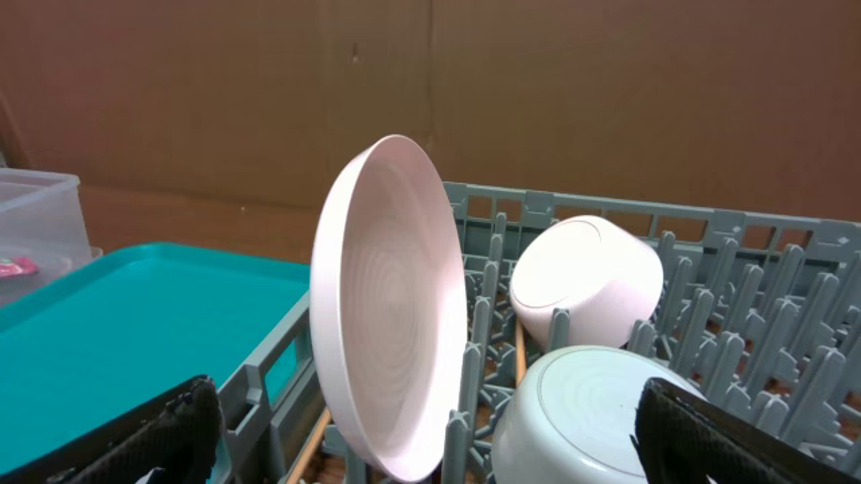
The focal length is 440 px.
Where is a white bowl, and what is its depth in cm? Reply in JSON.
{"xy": [587, 269], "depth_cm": 30.5}
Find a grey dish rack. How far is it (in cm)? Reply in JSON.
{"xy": [751, 330], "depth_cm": 38.4}
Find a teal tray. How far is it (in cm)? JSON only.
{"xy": [159, 316], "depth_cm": 42.3}
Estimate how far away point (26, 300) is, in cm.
41.3
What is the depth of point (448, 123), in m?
0.588
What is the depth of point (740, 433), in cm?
6.7
